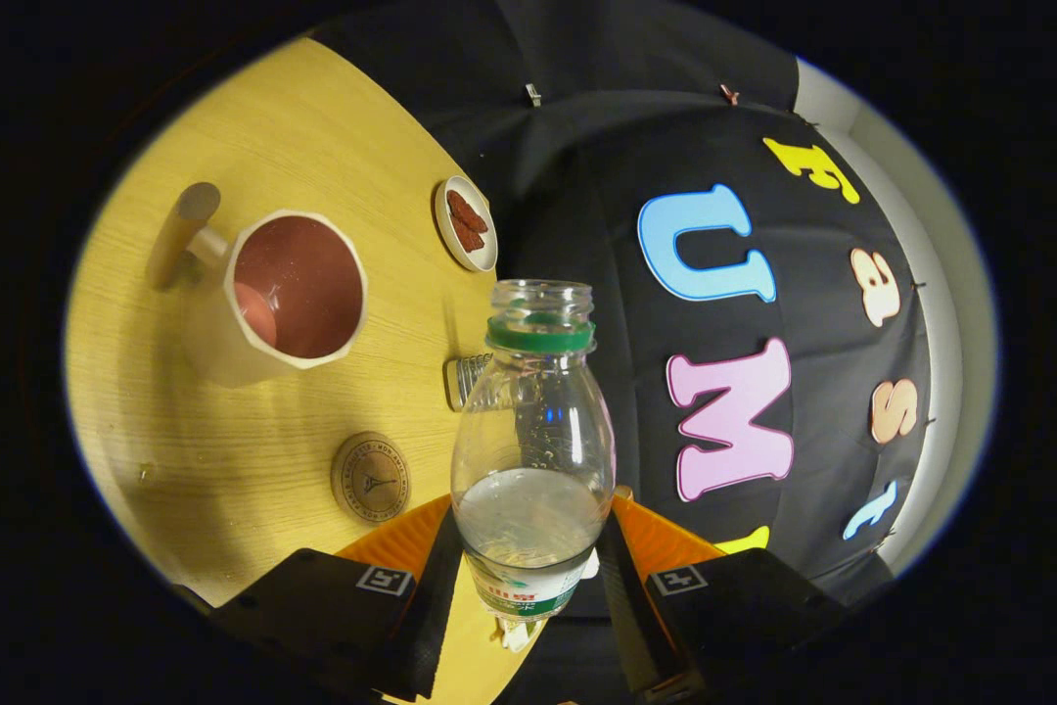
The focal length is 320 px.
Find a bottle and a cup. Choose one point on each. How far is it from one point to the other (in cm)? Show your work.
Bottle: pixel (531, 456), depth ≈ 9.4 cm
Cup: pixel (288, 262), depth ≈ 13.1 cm
Difference across the image ≈ 16.8 cm
Depth difference = 13.1 - 9.4 = 3.7 cm
Total distance = √(difference across the image² + depth difference²) = √(16.8² + 3.7²) = 17.2 cm
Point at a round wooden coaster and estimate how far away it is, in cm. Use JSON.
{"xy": [371, 486], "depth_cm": 23.6}
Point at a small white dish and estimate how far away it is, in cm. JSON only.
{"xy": [480, 265], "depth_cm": 55.9}
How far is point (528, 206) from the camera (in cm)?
69.8
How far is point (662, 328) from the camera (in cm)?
61.3
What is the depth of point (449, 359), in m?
0.434
